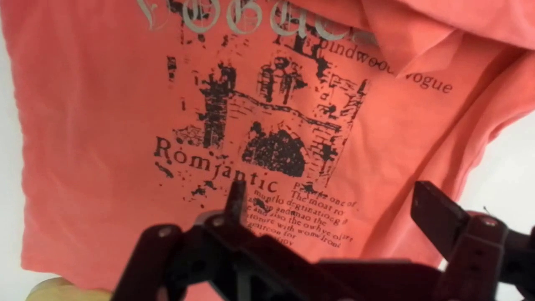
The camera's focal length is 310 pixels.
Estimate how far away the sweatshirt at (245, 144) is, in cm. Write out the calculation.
Physical span ~ 35.8 cm
Endpoints: (23, 144), (487, 144)
Span in the image = 487 - 23 = 464 px
Depth = focal length * physical span / span in the image = 310 * 35.8 / 464 = 23.9 cm
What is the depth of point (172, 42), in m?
0.20
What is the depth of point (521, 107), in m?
0.19
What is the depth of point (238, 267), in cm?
9.6
